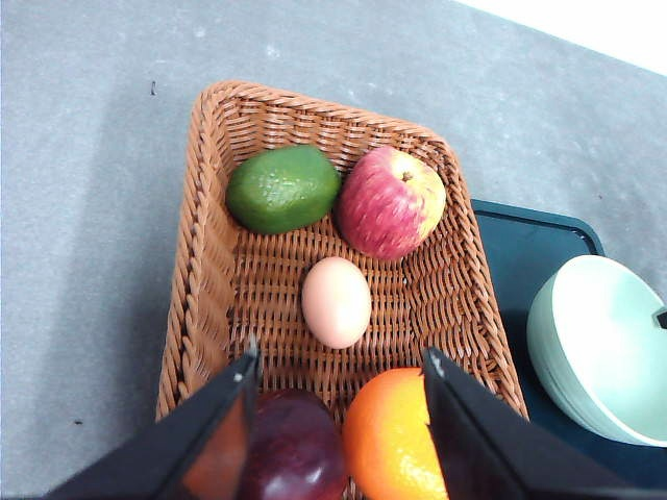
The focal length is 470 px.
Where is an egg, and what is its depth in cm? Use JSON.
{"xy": [336, 300], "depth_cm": 28.2}
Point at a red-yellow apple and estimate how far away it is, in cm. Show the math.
Position in the image: (390, 201)
Edge pixels: (363, 252), (415, 157)
Span in the image = √((415 - 363)² + (252 - 157)²) = 108 px
Real span ≈ 7.5 cm
Depth = focal length · real span / span in the image = 470 · 7.5 / 108 = 32.6 cm
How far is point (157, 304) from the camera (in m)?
0.290
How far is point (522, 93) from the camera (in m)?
0.576
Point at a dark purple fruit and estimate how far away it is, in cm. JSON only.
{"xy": [298, 452], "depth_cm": 20.9}
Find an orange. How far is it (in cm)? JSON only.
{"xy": [397, 444], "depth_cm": 23.1}
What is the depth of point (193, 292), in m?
0.235
